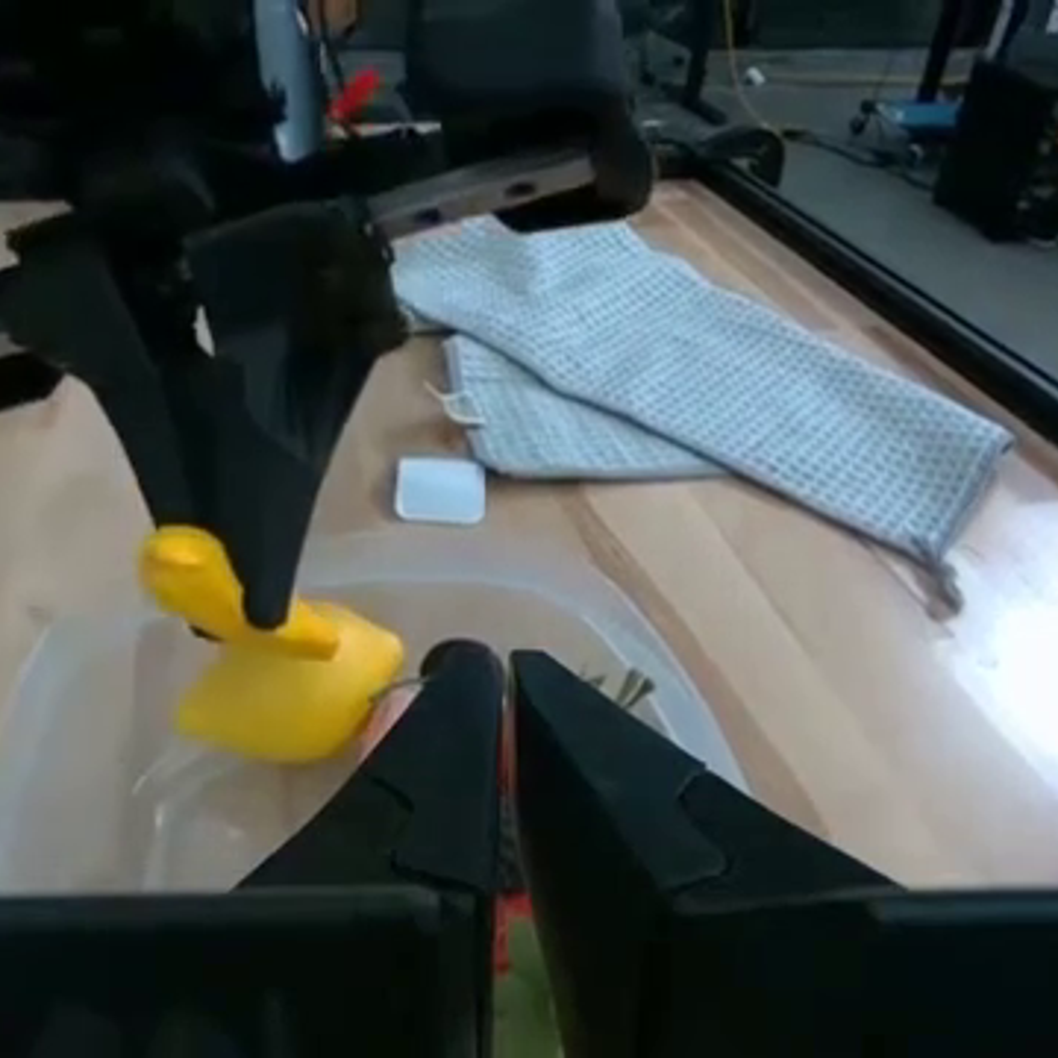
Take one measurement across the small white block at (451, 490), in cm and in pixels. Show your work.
True span ≈ 3.6 cm
Edge pixels: (395, 490), (483, 490)
Span in pixels = 483 - 395 = 88 px
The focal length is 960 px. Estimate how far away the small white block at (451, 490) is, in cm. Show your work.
Depth = focal length * true span / span in pixels = 960 * 3.6 / 88 = 39.3 cm
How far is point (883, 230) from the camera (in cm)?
332.8
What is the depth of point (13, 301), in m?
0.197
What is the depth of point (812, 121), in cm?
440.5
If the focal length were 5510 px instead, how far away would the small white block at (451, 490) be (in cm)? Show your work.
Depth = focal length * true span / span in pixels = 5510 * 3.6 / 88 = 225.4 cm
